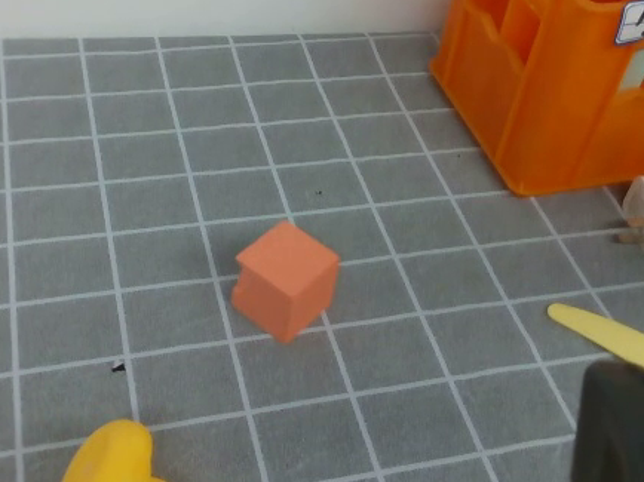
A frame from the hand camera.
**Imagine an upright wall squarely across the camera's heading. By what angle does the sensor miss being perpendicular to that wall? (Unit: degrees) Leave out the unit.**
46

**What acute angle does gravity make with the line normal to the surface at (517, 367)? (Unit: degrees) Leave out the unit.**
0

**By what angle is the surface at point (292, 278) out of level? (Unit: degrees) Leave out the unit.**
1

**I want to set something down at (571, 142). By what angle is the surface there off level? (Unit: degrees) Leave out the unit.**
88

